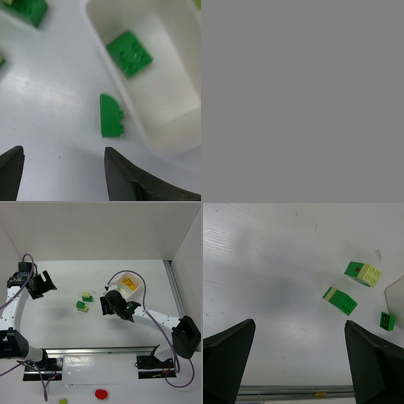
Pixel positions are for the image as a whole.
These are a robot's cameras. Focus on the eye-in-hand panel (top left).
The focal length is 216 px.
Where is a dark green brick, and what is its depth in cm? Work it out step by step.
Position in the image: (129, 53)
Edge pixels: (116, 37), (140, 70)
Size in the image = √((140 - 116)² + (70 - 37)²) = 41 px
Actual size ≈ 4.2 cm
Depth = focal length × actual size / size in the image = 216 × 4.2 / 41 = 22.1 cm
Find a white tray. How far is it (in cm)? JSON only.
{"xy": [176, 144], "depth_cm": 16.8}
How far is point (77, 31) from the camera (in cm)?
25.9
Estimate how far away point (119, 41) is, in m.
0.220
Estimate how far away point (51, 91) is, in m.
0.265
